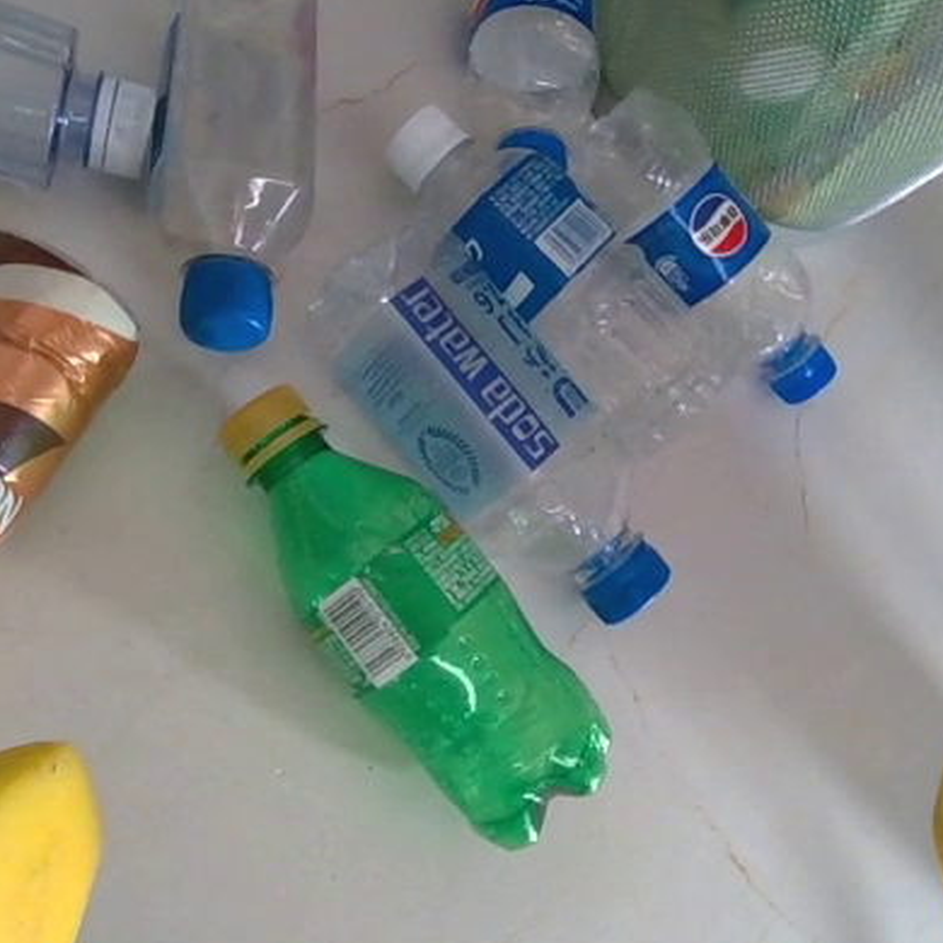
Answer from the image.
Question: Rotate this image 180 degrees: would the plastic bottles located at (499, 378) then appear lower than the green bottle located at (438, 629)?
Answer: yes

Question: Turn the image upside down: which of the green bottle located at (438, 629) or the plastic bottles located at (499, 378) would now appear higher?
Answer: the green bottle

